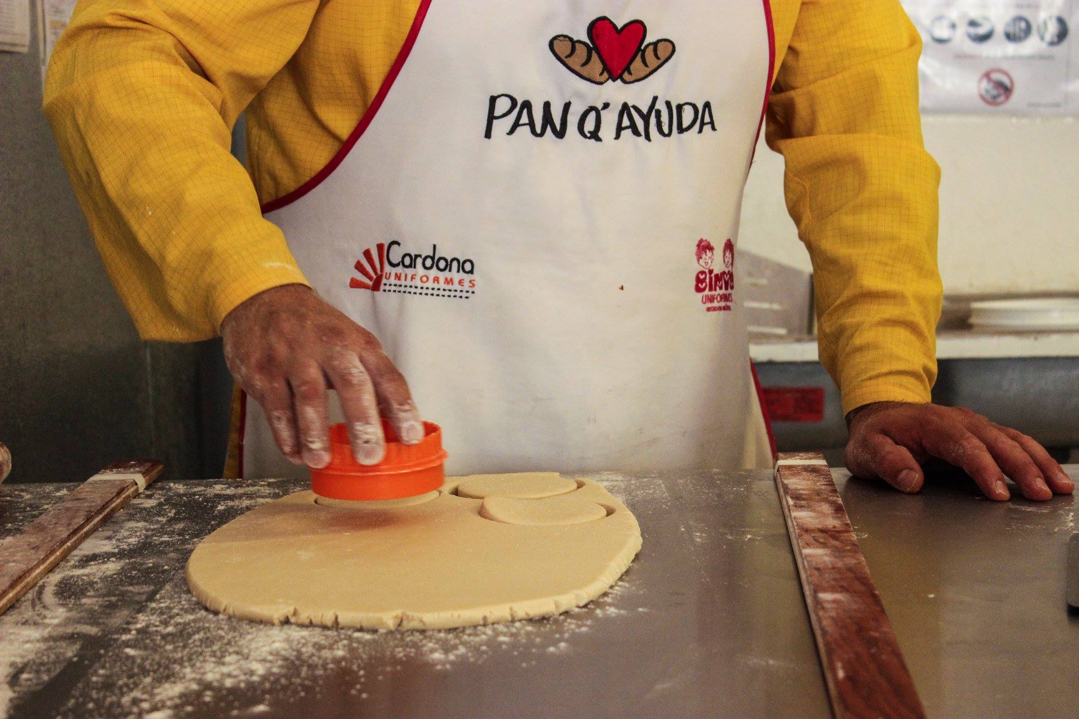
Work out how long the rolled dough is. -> close to 29.6 cm
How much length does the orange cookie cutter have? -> Roughly 9.1 cm at its longest.
